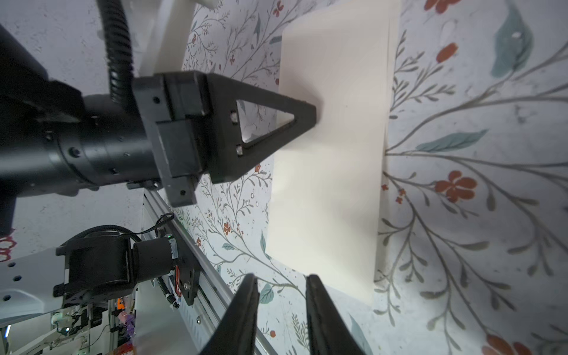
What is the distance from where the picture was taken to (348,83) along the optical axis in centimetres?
14.5

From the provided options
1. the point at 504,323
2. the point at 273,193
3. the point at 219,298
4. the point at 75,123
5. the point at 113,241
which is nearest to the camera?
the point at 504,323

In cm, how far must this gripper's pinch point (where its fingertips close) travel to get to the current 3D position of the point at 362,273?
7.0

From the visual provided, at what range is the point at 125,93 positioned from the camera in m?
0.102

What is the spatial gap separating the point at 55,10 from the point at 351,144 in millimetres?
651

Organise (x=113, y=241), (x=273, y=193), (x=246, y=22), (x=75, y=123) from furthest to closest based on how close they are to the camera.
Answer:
(x=113, y=241), (x=246, y=22), (x=273, y=193), (x=75, y=123)

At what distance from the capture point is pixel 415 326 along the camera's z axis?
113mm

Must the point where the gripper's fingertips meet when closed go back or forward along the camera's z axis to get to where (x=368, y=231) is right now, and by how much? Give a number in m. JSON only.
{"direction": "forward", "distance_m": 0.038}

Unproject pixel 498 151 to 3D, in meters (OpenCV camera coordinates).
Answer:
(0.100, -0.009, 0.092)

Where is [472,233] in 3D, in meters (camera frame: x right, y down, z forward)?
(0.093, 0.028, 0.098)

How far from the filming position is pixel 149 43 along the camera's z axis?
0.347 feet

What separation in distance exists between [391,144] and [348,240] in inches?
2.68

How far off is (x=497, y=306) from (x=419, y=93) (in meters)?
0.105

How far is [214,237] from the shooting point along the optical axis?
28.2 cm

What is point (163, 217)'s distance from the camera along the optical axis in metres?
0.421

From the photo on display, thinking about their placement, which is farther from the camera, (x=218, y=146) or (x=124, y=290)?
(x=124, y=290)

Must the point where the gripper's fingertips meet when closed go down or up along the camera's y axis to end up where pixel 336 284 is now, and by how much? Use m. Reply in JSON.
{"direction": "down", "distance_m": 0.028}

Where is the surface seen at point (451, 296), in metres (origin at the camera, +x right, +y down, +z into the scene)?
(0.087, 0.060, 0.103)

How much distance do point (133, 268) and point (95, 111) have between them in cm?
27.5

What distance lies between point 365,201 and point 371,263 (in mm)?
38

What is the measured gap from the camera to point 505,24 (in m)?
0.091

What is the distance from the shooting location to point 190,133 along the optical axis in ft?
0.327

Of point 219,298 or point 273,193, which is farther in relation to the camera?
point 219,298

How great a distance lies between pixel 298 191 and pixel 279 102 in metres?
0.073

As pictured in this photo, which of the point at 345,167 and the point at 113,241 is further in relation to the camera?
the point at 113,241

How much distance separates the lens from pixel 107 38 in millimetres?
92

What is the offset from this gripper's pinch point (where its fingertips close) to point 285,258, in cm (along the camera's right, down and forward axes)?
(0.3, 2.4, 9.1)
